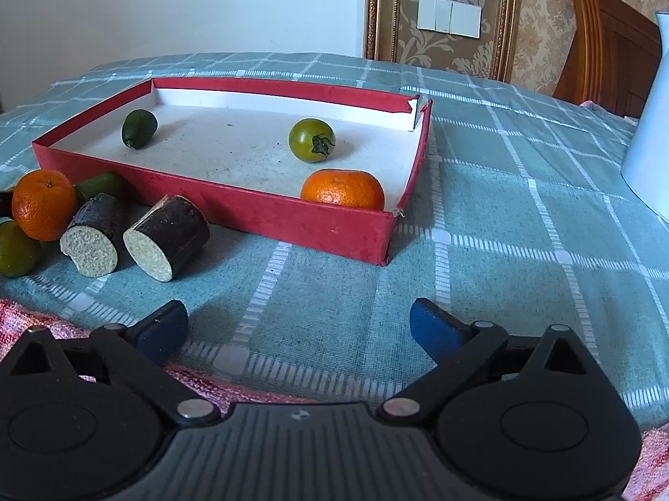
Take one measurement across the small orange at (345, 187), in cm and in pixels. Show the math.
Real span ≈ 4.4 cm
Opposite edges: (303, 183), (383, 191)
Apparent span = √((383 − 303)² + (191 − 183)²) = 80 px
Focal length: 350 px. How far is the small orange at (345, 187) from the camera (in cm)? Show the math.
Depth = focal length × real span / apparent span = 350 × 4.4 / 80 = 19.3 cm
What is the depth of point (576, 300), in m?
0.153
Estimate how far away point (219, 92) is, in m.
0.362
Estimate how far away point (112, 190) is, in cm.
19.9
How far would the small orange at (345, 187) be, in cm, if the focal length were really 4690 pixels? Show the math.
Depth = focal length × real span / apparent span = 4690 × 4.4 / 80 = 257.9 cm
